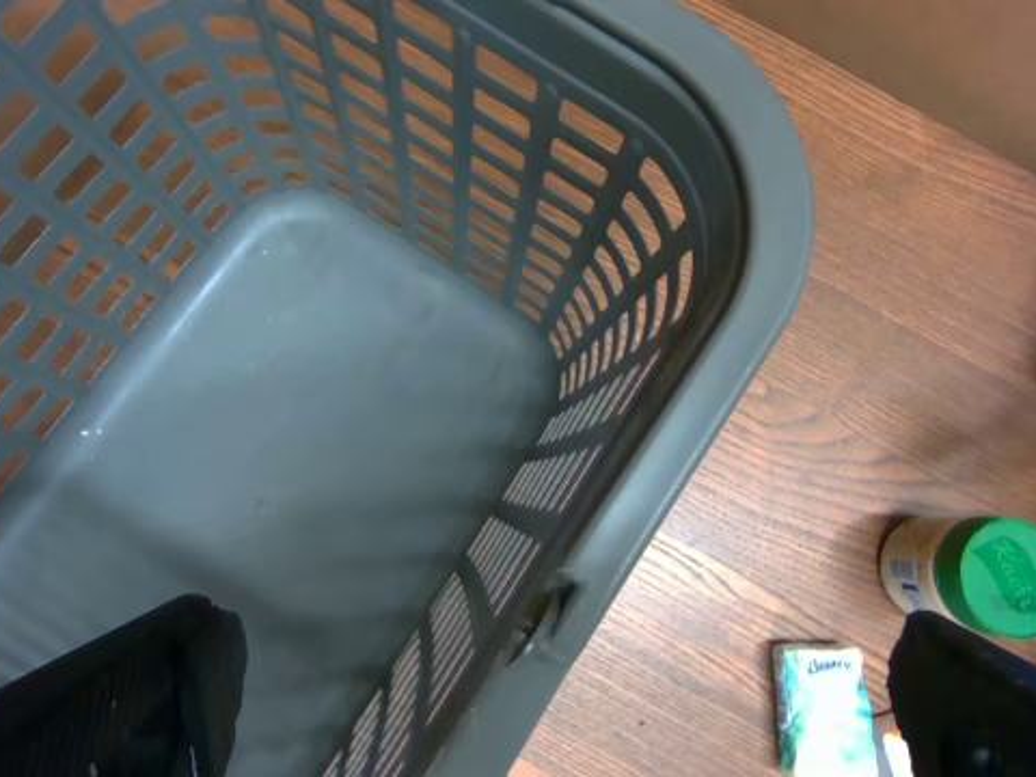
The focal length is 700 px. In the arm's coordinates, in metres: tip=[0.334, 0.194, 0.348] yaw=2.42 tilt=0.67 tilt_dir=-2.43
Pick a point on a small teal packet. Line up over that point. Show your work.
Small teal packet: pixel (819, 670)
Going straight down, the gripper lands at: (517, 592)
Error right in the picture ≈ 0.199 m
Error up in the picture ≈ -0.064 m
Picture right, in the arm's axes = (cos(yaw), sin(yaw)) = (cos(2.42), sin(2.42)) = (-0.751, 0.661)
Picture up, in the arm's axes = (-sin(yaw), cos(yaw)) = (-0.661, -0.751)
Move = error right × picture right + error up × picture up = 0.199 × (-0.751, 0.661) + (-0.064) × (-0.661, -0.751) = (-0.107, 0.180) m
Goal = tip + move = (0.334, 0.194) + (-0.107, 0.180) = (0.227, 0.374) m
Distance to move = √((-0.107)² + 0.180²) = 0.209 m
Lined up already (within 0.02 m)? 0.209 ≥ 0.02, so no
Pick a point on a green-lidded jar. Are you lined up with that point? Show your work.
Green-lidded jar: pixel (976, 568)
Going straight down, the gripper lands at: (517, 592)
Error right in the picture ≈ 0.264 m
Error up in the picture ≈ -0.002 m
Picture right, in the arm's axes = (cos(yaw), sin(yaw)) = (cos(2.42), sin(2.42)) = (-0.751, 0.661)
Picture up, in the arm's axes = (-sin(yaw), cos(yaw)) = (-0.661, -0.751)
Move = error right × picture right + error up × picture up = 0.264 × (-0.751, 0.661) + (-0.002) × (-0.661, -0.751) = (-0.197, 0.176) m
Goal = tip + move = (0.334, 0.194) + (-0.197, 0.176) = (0.137, 0.370) m
Distance to move = √((-0.197)² + 0.176²) = 0.264 m
Lined up (within 0.02 m)? 0.264 ≥ 0.02, so no
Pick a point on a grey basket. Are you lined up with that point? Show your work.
Grey basket: pixel (285, 406)
Going straight down, the gripper lands at: (517, 592)
Error right in the picture ≈ -0.126 m
Error up in the picture ≈ 0.087 m
Picture right, in the arm's axes = (cos(yaw), sin(yaw)) = (cos(2.42), sin(2.42)) = (-0.751, 0.661)
Picture up, in the arm's axes = (-sin(yaw), cos(yaw)) = (-0.661, -0.751)
Move = error right × picture right + error up × picture up = -0.126 × (-0.751, 0.661) + 0.087 × (-0.661, -0.751) = (0.037, -0.149) m
Goal = tip + move = (0.334, 0.194) + (0.037, -0.149) = (0.371, 0.045) m
Distance to move = √(0.037² + (-0.149)²) = 0.154 m
Lined up (within 0.02 m)? 0.154 ≥ 0.02, so no
